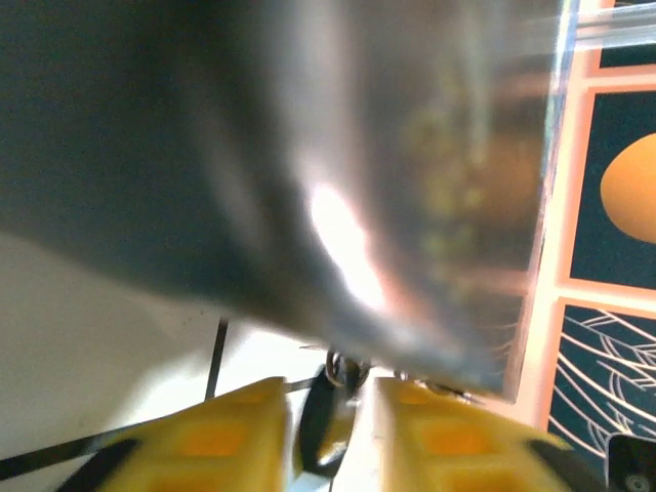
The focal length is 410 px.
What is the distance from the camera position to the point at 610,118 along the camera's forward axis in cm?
64.5

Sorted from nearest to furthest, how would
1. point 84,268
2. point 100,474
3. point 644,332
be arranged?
1. point 100,474
2. point 84,268
3. point 644,332

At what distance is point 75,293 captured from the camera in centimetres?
7.7

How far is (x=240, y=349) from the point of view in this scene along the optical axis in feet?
0.403

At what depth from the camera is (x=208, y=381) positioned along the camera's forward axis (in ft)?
0.369

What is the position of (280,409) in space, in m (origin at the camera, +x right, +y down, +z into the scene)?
(-0.009, 0.033, 0.082)

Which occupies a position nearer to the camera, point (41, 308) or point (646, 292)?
point (41, 308)

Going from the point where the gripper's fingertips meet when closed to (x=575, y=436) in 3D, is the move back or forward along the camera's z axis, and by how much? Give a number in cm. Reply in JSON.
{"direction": "forward", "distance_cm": 50.6}

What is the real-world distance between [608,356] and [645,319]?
0.242 ft

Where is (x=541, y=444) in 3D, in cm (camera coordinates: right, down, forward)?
(3.4, 3.1, 6.2)

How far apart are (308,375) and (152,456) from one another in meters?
0.105

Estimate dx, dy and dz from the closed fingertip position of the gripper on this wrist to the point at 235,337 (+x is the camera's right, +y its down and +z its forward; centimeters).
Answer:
(-2.8, -0.8, 2.7)

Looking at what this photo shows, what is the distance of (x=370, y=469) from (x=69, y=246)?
227mm

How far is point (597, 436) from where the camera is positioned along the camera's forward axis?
1.931ft

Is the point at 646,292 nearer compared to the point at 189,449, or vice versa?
the point at 189,449

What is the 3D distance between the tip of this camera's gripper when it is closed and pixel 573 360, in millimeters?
658

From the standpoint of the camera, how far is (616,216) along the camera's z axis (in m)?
0.621

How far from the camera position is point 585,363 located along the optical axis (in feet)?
1.996

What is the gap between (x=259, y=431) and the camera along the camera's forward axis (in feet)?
0.220

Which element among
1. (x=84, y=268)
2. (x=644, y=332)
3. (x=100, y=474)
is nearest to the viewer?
(x=100, y=474)

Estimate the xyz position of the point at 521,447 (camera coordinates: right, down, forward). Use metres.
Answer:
(0.030, 0.031, 0.062)

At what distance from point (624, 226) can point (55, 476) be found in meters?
0.744

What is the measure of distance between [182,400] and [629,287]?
0.697 m

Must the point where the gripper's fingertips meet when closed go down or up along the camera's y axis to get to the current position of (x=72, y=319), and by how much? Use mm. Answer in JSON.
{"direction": "up", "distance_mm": 21}

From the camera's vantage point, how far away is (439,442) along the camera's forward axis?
70 millimetres

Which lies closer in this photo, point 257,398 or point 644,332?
point 257,398

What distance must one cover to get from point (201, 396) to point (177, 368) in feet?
0.045
